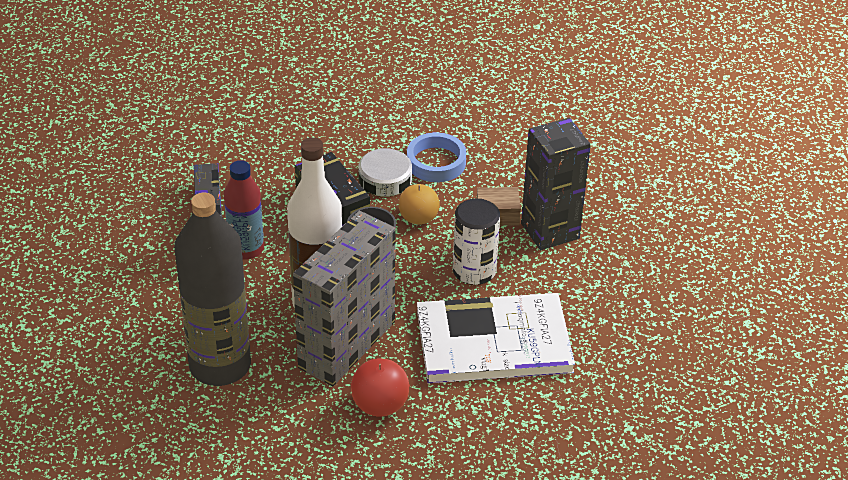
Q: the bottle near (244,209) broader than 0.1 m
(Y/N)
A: N
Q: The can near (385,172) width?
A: 0.08 m
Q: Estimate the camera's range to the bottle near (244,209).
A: 2.38 m
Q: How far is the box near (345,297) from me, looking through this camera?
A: 2.18 m
